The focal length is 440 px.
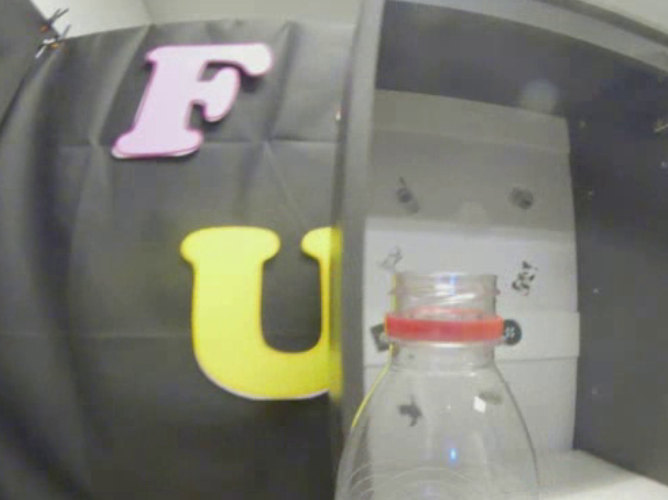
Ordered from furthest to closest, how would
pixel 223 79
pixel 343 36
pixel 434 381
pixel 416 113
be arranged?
pixel 343 36
pixel 223 79
pixel 416 113
pixel 434 381

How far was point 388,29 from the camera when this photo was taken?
1.396 ft

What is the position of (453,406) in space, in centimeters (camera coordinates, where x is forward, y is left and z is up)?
(9.1, -2.7, -4.1)

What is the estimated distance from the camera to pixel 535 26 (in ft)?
1.192

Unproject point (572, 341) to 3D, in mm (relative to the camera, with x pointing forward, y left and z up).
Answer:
(562, -352, -150)

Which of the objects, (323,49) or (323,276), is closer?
(323,276)

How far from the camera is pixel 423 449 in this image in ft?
0.292

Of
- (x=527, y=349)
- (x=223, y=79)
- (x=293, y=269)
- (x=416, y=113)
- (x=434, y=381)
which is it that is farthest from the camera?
(x=223, y=79)

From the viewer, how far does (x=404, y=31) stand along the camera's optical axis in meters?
0.430

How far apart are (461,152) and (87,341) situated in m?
0.692

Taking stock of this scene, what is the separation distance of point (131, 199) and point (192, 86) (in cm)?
30.2

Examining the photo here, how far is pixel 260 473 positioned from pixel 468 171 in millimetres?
631

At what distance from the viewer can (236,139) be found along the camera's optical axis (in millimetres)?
803

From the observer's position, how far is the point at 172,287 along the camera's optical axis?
688 millimetres

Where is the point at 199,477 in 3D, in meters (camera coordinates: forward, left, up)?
(0.598, 0.245, -0.401)

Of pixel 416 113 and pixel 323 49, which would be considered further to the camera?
pixel 323 49

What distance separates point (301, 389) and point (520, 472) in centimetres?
60.8

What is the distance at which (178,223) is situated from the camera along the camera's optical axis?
2.390 ft

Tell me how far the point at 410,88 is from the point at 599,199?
33.8cm

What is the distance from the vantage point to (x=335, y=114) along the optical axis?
85.8 centimetres

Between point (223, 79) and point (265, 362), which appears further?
point (223, 79)

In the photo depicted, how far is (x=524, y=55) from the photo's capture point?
438 millimetres

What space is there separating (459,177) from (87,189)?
65.9 centimetres
